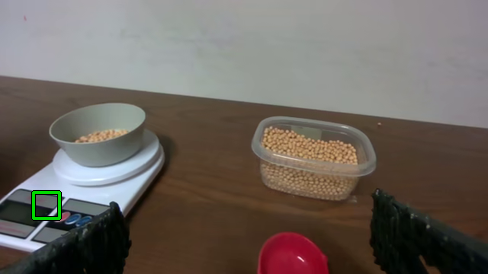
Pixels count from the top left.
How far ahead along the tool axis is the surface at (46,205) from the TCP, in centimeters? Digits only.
15.6
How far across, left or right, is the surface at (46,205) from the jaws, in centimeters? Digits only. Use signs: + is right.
-23.3
